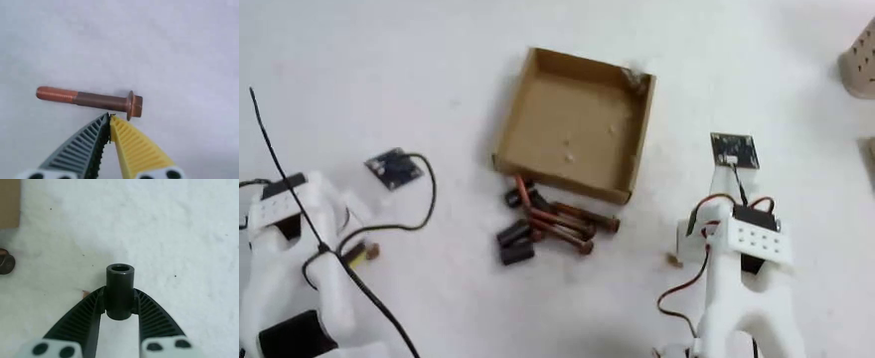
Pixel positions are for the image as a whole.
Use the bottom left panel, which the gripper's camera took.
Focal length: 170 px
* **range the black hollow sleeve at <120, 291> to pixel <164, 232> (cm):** 5.6
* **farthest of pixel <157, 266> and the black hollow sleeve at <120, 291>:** pixel <157, 266>
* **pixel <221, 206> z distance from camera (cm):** 12.4
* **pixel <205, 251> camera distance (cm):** 13.1
